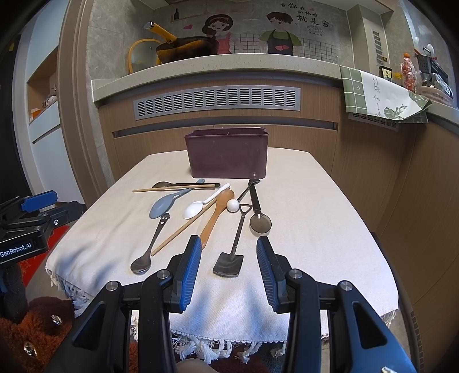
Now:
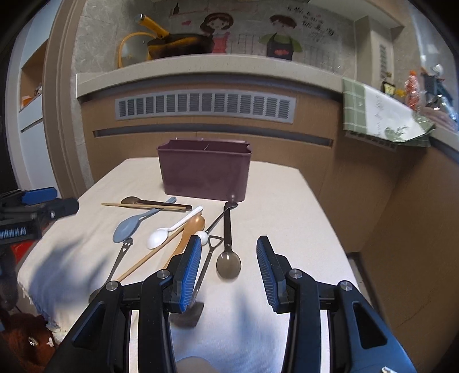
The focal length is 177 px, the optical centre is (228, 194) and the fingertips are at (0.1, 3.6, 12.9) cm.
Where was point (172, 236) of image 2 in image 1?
[206, 207]
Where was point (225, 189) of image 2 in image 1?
[247, 170]
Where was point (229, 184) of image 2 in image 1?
[250, 166]
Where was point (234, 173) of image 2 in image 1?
[252, 158]
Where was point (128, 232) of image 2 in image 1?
[163, 209]
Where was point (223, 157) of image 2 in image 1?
[243, 140]
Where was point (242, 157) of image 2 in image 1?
[261, 138]
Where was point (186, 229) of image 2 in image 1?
[218, 201]
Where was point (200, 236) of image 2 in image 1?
[232, 204]
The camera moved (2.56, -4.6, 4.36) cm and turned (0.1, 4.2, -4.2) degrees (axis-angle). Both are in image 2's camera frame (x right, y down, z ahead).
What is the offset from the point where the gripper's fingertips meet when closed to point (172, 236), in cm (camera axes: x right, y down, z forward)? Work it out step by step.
Same point in image 1: (206, 207)
Lens distortion: too large to triangulate
Depth by eye ≈ 26.6 cm
Right of the camera ≈ -8.9 cm
Down from the camera ≈ 6.6 cm
From the fingertips = (right, down, depth) − fingertips = (-8.9, 6.6, 26.6) − (0.1, 3.6, 12.9) = (-9.0, 3.0, 13.7) cm
Between the fingers? no
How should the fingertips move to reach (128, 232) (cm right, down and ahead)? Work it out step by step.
Same point in image 1: (163, 209)
Lens distortion: too large to triangulate
Depth by eye ≈ 25.4 cm
Right of the camera ≈ -16.6 cm
Down from the camera ≈ 6.3 cm
From the fingertips = (right, down, depth) − fingertips = (-16.6, 6.3, 25.4) − (0.1, 3.6, 12.9) = (-16.7, 2.7, 12.5) cm
Between the fingers? no
